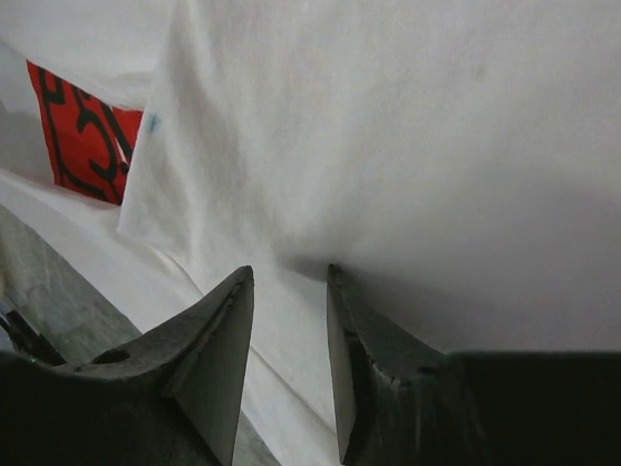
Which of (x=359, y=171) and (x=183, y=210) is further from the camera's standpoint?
(x=183, y=210)

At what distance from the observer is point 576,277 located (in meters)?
0.102

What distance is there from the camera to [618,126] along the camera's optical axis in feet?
0.279

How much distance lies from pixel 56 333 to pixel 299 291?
1.383 ft

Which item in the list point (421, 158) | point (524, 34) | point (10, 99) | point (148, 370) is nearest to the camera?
point (148, 370)

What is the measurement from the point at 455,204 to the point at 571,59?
0.136 feet

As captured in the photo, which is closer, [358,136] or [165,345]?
[165,345]

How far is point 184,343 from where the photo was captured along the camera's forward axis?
8.2 centimetres

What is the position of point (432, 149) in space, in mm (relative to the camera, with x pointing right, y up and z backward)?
(31, 21, -112)

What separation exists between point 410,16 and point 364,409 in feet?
0.285

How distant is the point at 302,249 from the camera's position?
0.522ft

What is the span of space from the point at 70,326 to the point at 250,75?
381mm

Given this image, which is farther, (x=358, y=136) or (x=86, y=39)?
(x=86, y=39)

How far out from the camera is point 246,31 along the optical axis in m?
0.135

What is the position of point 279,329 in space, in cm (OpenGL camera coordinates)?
(-1.3, -4.1, -19.0)

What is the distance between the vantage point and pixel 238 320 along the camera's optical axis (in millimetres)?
122

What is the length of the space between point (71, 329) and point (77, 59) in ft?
1.008

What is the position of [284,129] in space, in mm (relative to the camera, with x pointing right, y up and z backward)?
(-8, 33, -141)

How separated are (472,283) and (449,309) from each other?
0.012 meters

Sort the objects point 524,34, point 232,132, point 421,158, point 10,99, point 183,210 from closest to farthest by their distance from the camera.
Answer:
point 524,34 < point 421,158 < point 232,132 < point 183,210 < point 10,99

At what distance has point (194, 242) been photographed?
7.40 inches

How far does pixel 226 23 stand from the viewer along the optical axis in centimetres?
13.8

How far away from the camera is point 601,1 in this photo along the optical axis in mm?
79
